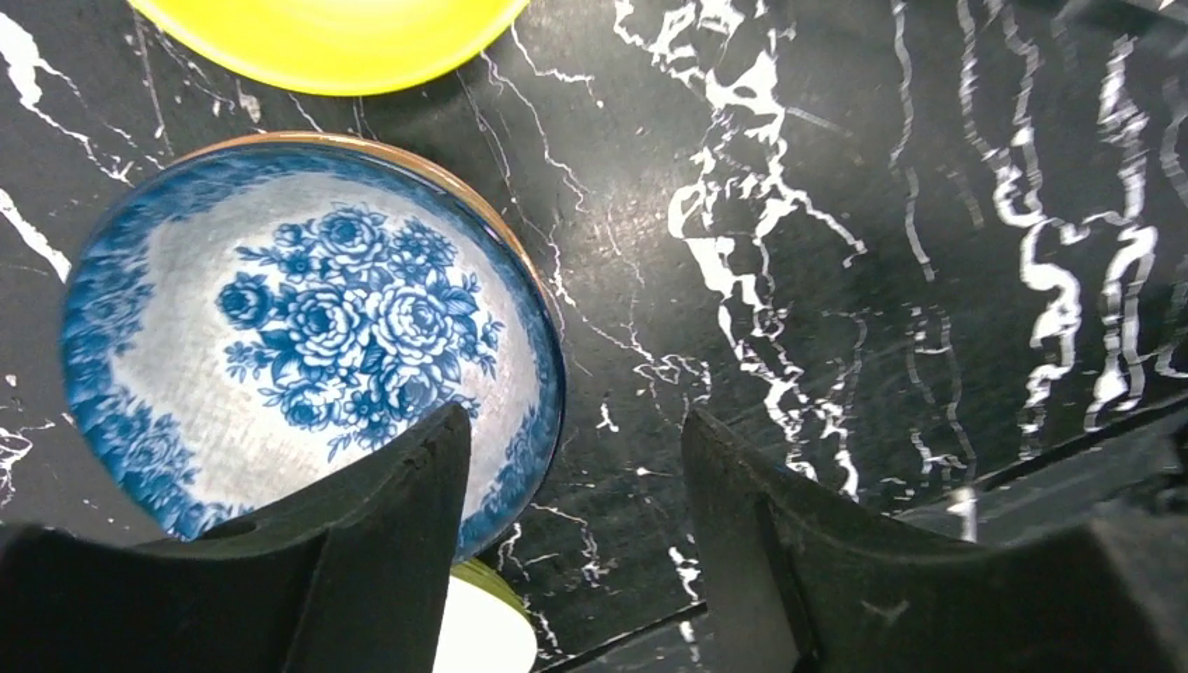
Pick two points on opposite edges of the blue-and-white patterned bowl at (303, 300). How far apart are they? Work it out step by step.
True size ≈ 11.4 cm
Opposite edges: (64, 326), (562, 365)
Size in the image = √((562 − 64)² + (365 − 326)²) = 500 px
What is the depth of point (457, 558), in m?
0.17
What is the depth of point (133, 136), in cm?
20.4
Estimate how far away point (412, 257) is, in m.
0.17
